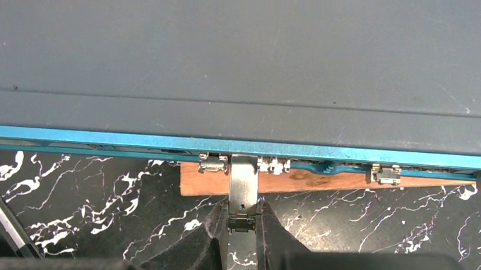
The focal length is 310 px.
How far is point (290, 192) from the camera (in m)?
0.43
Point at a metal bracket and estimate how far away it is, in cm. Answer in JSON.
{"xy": [244, 163], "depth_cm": 14.4}
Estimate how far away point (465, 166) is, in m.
0.12
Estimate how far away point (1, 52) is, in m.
0.13
